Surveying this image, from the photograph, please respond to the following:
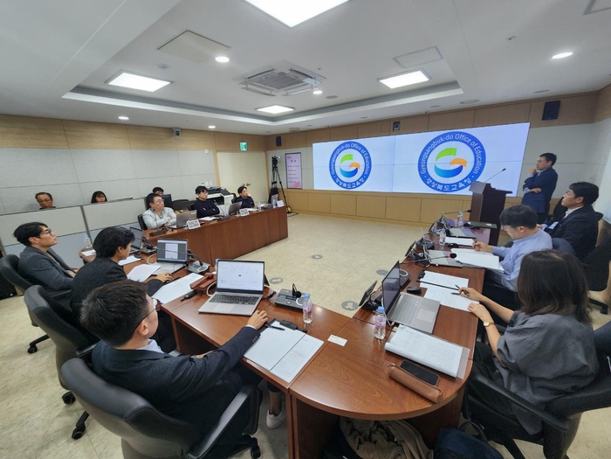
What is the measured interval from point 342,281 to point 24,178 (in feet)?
18.7

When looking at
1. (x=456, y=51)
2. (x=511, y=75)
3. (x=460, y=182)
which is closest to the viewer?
(x=456, y=51)

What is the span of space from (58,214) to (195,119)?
286cm

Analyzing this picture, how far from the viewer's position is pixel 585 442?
4.82 ft

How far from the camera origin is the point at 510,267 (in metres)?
2.11

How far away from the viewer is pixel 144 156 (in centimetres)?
548

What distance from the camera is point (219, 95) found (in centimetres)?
392

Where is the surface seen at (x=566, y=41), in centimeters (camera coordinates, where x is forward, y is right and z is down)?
(216, 238, -171)

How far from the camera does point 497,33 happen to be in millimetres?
2000

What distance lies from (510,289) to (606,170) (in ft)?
9.23

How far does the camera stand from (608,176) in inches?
119

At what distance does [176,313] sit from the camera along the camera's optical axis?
1694 mm

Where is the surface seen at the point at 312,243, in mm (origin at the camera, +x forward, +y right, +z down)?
(5121, 142, 302)

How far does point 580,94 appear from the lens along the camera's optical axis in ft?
13.2

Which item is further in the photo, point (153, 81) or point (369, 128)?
point (369, 128)

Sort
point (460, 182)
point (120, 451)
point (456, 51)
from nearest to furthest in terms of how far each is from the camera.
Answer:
point (120, 451) → point (456, 51) → point (460, 182)

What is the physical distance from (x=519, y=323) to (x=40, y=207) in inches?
259

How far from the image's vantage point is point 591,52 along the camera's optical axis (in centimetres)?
239

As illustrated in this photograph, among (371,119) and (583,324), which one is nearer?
(583,324)

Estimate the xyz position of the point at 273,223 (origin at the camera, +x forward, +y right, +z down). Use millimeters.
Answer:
(5145, -692, -133)

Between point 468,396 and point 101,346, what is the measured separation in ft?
5.92

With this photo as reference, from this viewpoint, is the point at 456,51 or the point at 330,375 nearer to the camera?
the point at 330,375

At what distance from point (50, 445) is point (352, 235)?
198 inches
